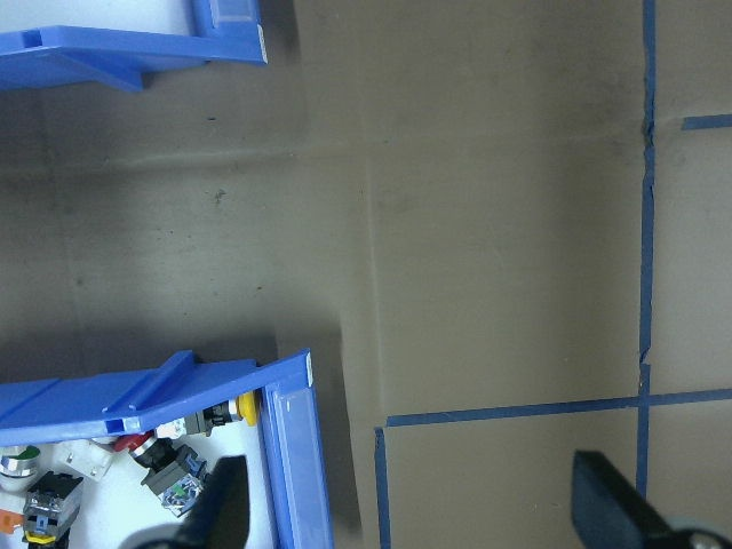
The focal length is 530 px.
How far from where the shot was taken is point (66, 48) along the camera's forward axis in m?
0.290

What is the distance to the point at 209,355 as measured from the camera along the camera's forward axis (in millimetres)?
457

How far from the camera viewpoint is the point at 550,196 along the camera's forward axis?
0.440 metres

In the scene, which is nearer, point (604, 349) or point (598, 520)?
point (598, 520)

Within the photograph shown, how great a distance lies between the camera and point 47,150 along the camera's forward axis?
0.426 metres

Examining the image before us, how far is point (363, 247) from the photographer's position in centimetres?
44.4

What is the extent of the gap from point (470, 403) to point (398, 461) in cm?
8.4

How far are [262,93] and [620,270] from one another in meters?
0.333

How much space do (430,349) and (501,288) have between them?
0.263 ft

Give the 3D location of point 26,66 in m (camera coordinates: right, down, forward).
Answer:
(-0.214, -0.129, 0.327)

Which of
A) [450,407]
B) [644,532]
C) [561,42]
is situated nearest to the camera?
[644,532]

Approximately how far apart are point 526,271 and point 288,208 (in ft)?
0.681

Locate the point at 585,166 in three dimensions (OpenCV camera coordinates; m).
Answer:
(0.177, -0.089, 0.437)

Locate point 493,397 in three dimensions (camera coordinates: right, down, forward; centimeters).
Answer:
(10.9, 11.0, 46.9)

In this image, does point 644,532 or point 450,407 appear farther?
point 450,407

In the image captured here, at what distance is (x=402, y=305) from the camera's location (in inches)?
17.85

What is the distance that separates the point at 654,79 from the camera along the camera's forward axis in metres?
0.426

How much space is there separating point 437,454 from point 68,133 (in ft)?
1.357

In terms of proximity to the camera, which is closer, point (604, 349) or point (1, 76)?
point (1, 76)

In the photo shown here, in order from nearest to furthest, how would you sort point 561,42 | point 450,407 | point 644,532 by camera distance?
point 644,532 < point 561,42 < point 450,407

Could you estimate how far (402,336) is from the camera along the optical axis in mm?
458

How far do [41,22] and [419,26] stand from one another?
0.949 ft

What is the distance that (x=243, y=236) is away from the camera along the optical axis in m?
0.441
